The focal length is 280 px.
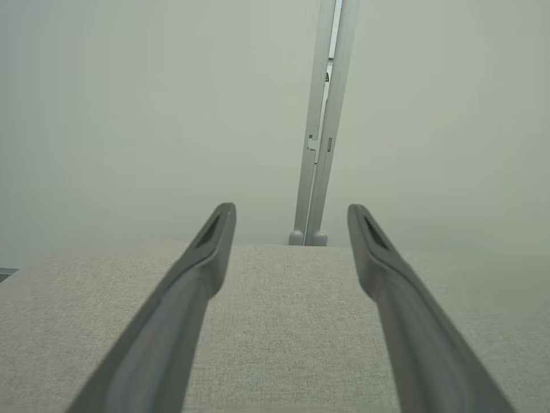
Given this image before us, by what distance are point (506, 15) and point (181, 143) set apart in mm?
809

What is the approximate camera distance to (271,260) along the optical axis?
416 millimetres

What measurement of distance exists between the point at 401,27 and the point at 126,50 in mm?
607

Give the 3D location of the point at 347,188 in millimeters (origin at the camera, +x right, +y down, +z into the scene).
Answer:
(193, -50, 737)

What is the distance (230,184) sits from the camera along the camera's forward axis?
721mm

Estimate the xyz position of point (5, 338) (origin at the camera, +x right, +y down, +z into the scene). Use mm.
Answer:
(-264, 130, 270)

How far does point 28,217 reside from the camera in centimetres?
73.5

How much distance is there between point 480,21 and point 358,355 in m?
0.751

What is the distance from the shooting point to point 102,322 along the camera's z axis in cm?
29.2

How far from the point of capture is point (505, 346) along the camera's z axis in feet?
0.950

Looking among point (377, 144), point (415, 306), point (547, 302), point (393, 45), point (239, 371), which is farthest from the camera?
point (377, 144)

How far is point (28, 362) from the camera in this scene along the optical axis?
0.247 metres

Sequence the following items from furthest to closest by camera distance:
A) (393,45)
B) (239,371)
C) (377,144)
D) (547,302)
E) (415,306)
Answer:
(377,144), (393,45), (547,302), (239,371), (415,306)

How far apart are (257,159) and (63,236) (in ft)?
1.864

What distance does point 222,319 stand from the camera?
30.2cm

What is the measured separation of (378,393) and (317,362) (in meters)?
0.056

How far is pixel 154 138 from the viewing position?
670 mm

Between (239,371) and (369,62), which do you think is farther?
(369,62)

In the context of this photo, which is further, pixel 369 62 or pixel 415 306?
pixel 369 62

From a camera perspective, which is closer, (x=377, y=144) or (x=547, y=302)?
(x=547, y=302)

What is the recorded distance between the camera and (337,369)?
258 millimetres

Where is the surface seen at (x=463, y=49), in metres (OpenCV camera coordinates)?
(0.437, -0.365, 0.608)
